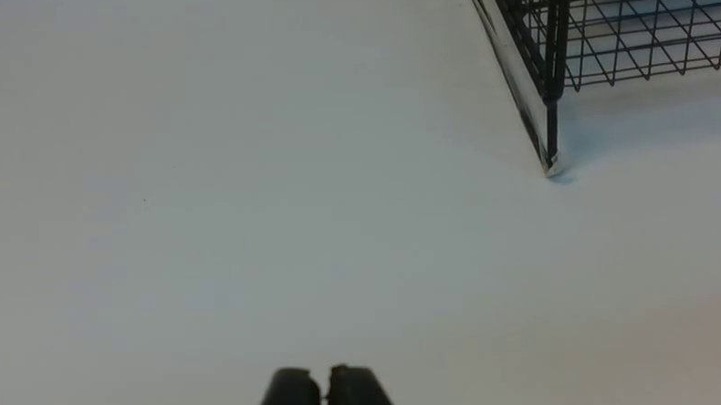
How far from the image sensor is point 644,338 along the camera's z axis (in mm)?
311

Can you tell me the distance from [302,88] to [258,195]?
8.9 centimetres

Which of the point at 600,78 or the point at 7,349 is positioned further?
the point at 600,78

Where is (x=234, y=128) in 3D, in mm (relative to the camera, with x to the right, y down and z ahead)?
(-67, -40, 436)

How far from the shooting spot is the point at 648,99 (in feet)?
1.359

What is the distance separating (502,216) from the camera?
0.365m

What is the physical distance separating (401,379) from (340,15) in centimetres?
27.3

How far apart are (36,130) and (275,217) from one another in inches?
6.59

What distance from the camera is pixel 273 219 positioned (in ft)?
1.248

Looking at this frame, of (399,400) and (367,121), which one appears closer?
(399,400)

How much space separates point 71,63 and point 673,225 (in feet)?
1.172

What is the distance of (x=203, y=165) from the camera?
41.5 centimetres

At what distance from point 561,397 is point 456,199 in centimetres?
11.0

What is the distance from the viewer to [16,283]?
36.5 centimetres

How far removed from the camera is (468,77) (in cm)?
44.5

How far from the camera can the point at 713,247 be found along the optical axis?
1.115 ft

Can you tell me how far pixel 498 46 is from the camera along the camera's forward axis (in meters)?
0.454

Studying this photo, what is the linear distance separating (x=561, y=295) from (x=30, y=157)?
285mm

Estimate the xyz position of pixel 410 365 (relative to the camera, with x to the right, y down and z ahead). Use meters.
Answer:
(0.019, 0.062, 0.312)

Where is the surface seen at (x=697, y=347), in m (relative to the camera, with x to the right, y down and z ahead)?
(0.121, 0.053, 0.305)
